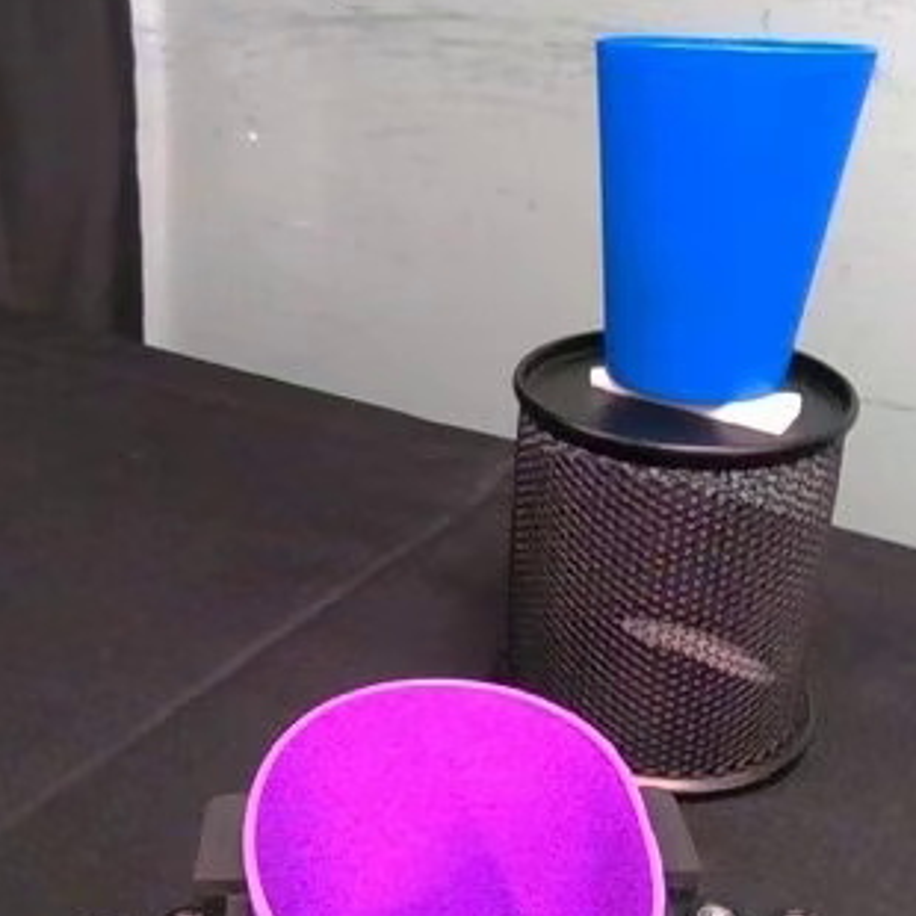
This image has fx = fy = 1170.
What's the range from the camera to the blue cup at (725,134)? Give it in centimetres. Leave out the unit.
24.7
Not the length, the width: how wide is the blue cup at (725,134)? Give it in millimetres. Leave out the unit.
49
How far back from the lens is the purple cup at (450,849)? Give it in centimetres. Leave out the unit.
16.7
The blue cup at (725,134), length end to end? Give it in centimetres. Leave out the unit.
8.2
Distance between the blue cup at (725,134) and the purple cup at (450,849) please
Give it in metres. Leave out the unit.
0.163
